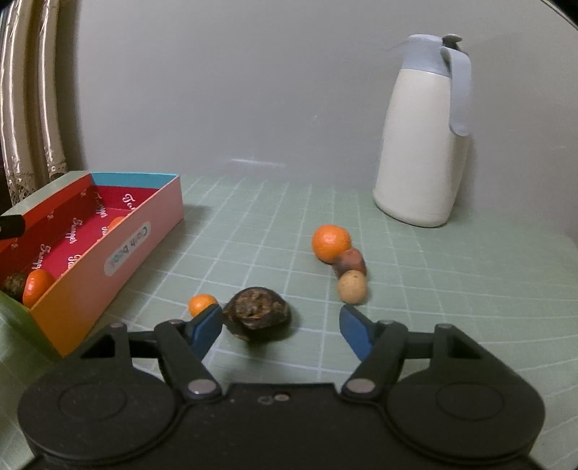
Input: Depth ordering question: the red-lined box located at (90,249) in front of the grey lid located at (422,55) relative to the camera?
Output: Yes
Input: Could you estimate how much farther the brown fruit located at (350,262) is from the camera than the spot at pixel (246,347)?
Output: Relative to the camera, the brown fruit located at (350,262) is deeper than the spot at pixel (246,347) by 1.8 inches.
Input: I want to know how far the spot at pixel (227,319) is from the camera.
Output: Measured from the camera, the spot at pixel (227,319) is 7.0 inches away.
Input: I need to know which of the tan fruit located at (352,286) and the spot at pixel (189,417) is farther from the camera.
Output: Of the tan fruit located at (352,286) and the spot at pixel (189,417), the camera is farther from the tan fruit located at (352,286).
